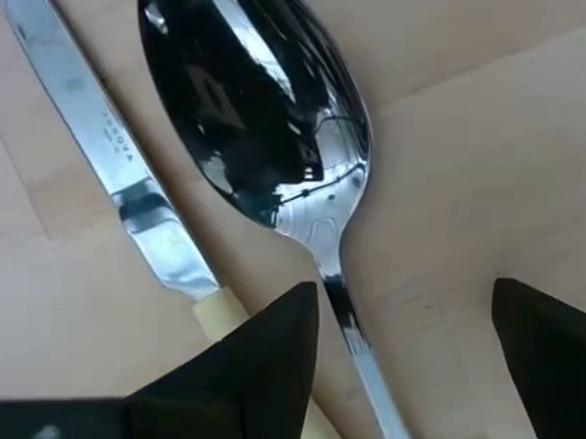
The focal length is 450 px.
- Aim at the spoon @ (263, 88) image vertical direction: up
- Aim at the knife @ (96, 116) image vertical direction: up
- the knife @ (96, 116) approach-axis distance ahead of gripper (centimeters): 1.0
